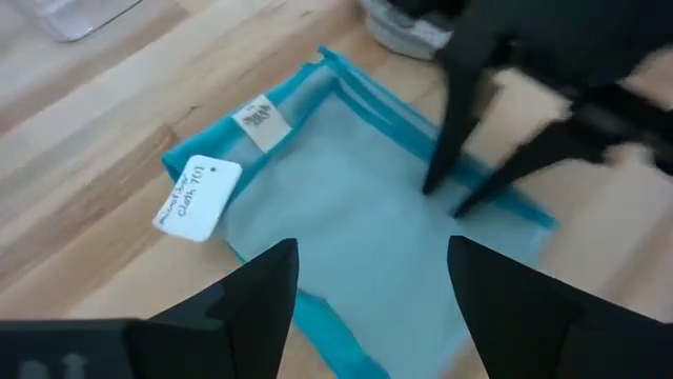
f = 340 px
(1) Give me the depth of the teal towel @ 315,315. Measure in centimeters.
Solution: 19.2 centimeters
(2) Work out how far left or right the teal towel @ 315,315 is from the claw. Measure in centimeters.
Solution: Left by 2.4 centimeters
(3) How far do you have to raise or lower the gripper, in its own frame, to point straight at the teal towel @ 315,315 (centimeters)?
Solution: Down by 7.5 centimeters
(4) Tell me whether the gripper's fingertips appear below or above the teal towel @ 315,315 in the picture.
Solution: Above
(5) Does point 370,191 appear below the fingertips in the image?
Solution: No
